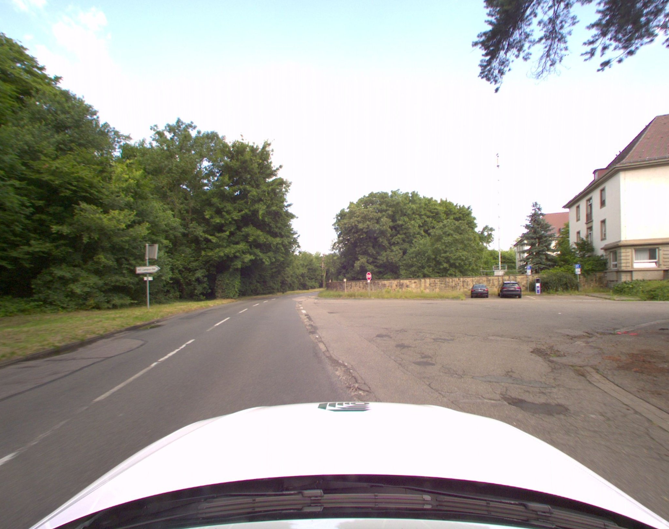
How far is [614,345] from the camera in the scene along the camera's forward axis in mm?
7529

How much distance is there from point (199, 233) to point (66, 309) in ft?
47.4

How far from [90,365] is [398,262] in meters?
52.4

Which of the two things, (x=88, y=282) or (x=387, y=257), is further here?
(x=387, y=257)

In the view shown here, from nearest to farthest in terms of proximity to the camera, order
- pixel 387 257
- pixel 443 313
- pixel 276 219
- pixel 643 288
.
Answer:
pixel 443 313, pixel 643 288, pixel 276 219, pixel 387 257

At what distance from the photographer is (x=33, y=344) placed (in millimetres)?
8085

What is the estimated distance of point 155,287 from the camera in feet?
90.8

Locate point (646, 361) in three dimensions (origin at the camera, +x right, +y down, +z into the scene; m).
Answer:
(6.15, 1.89, 5.99)

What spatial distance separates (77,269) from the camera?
2070 cm

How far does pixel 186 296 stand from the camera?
34300 mm

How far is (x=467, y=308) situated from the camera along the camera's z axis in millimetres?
16916

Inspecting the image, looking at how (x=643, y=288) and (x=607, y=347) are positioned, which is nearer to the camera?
(x=607, y=347)

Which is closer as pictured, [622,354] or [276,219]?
[622,354]

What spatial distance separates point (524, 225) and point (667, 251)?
13068mm

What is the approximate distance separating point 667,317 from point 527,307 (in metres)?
5.55

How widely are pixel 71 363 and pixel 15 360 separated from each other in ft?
4.92

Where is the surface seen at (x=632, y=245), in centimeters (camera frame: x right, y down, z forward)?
(2855, -180, 2976)

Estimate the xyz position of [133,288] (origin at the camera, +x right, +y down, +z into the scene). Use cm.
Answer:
(-1422, 170, 2248)

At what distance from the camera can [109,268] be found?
71.8 ft

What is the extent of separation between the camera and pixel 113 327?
38.4 feet

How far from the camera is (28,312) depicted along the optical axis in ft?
61.3

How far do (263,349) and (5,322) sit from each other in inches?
651

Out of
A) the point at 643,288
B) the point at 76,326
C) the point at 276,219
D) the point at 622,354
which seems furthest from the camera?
the point at 276,219
